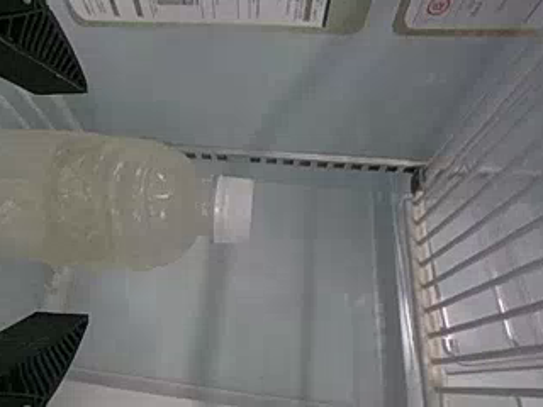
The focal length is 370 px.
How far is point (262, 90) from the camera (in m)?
0.25
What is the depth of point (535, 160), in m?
0.17
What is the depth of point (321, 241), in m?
0.31
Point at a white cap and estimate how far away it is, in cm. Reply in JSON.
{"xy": [236, 189], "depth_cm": 16.0}
